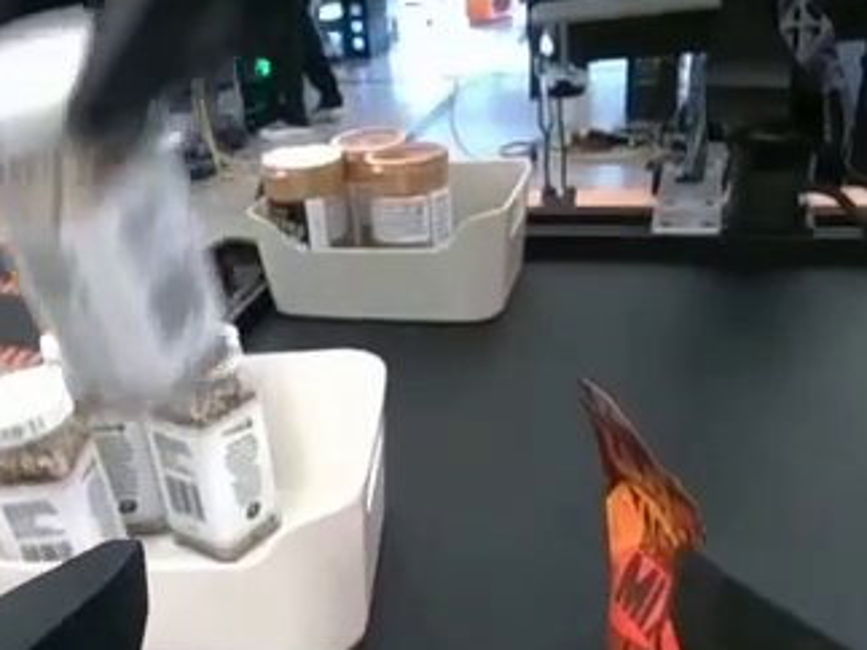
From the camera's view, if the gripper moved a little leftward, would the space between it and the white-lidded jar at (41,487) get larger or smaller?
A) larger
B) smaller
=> B)
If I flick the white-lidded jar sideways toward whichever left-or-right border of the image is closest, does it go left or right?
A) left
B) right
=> A)
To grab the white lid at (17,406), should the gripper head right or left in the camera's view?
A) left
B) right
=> A)
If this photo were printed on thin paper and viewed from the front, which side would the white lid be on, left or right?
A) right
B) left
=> B)
